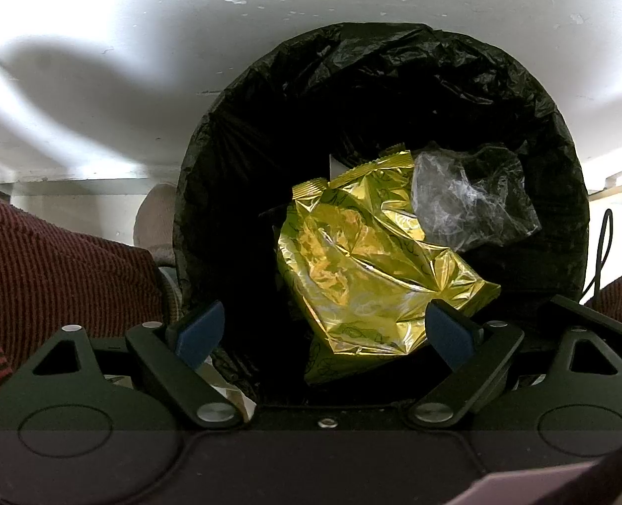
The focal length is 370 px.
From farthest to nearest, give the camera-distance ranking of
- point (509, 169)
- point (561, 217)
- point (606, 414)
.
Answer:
point (509, 169) → point (561, 217) → point (606, 414)

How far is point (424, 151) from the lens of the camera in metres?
0.271

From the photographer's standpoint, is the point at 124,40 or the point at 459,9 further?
the point at 124,40

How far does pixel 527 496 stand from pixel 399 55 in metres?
0.257

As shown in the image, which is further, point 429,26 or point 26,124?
point 26,124

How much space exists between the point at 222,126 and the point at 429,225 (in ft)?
0.540

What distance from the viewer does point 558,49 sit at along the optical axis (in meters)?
0.217

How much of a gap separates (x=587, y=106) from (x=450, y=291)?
27.6cm

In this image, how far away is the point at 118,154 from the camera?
45.7 cm

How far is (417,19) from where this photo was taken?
0.215 m

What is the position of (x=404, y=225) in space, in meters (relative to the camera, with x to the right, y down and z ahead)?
(0.066, -0.018, 0.257)

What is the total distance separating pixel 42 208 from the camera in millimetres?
591

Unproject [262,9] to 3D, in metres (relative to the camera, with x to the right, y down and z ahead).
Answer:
(-0.035, -0.162, 0.210)

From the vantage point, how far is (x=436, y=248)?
0.241 metres

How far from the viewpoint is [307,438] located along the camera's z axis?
5.5cm

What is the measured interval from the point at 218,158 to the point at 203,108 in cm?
16.0

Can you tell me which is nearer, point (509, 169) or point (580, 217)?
point (580, 217)

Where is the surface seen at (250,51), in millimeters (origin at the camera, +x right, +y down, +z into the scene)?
(-49, -155, 257)

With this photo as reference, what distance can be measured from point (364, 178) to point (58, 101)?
0.329 meters

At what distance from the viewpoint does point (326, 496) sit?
0.043 meters

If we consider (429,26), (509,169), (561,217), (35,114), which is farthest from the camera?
(35,114)

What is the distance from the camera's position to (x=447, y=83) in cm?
24.5

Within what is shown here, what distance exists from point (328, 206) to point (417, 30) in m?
0.141
